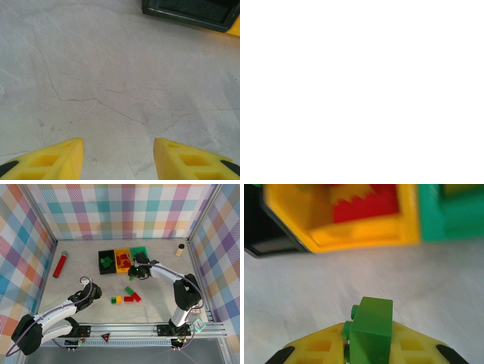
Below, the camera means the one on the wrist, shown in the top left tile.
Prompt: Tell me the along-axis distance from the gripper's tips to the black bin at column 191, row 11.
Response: 12.8 cm

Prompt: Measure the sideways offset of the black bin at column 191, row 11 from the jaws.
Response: right 8.7 cm

